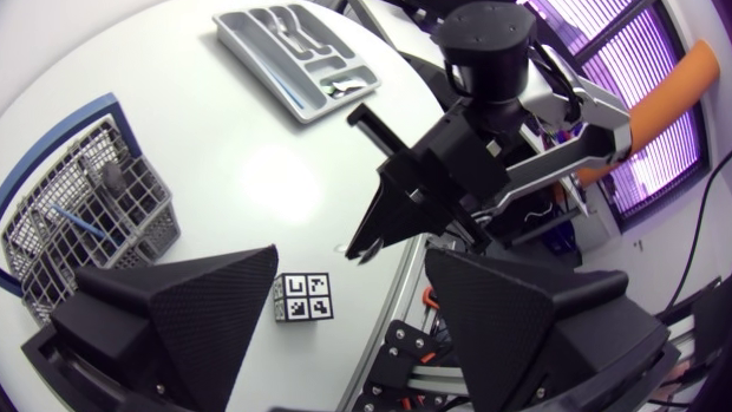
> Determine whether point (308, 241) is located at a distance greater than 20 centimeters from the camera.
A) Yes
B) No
A
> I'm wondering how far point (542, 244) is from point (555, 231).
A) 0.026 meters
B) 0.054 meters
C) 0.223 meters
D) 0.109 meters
C
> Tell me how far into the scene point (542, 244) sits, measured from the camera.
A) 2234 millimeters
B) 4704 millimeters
A
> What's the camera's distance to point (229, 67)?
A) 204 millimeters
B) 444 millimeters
B
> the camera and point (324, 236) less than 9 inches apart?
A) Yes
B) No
B
